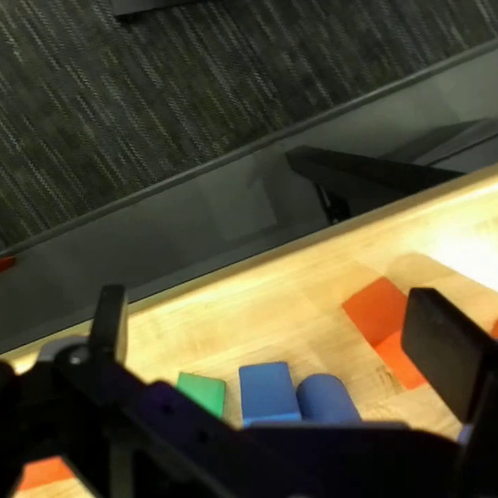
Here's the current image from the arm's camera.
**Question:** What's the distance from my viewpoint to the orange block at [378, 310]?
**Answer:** 0.333 meters.

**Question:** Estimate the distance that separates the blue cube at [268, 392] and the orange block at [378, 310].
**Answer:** 0.092 meters.

